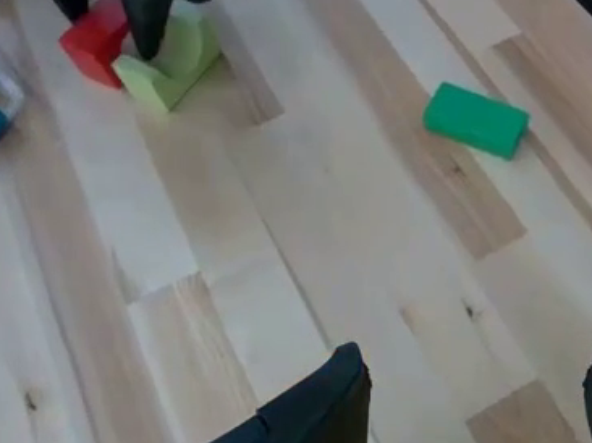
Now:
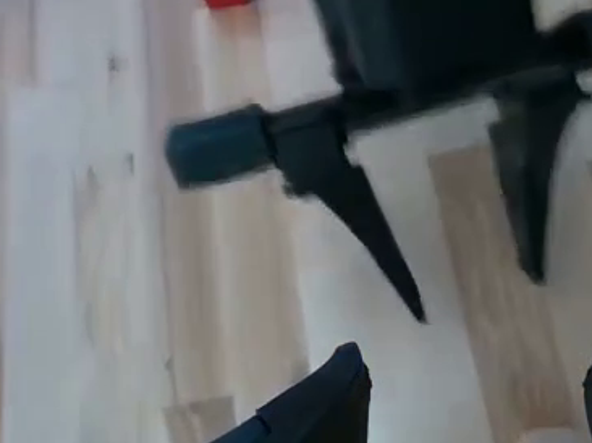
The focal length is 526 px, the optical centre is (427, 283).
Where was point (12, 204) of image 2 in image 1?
out of view
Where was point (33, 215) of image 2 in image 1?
out of view
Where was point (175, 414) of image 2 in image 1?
out of view
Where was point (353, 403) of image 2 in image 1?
on the gripper
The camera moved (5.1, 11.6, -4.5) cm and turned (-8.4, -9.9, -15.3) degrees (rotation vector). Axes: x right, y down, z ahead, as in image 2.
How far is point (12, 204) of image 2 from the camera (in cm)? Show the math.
In image 1: out of view, so can't triangulate
Depth ≈ 32.2 cm
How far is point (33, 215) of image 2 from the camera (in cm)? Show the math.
In image 1: out of view, so can't triangulate
Depth ≈ 31.9 cm
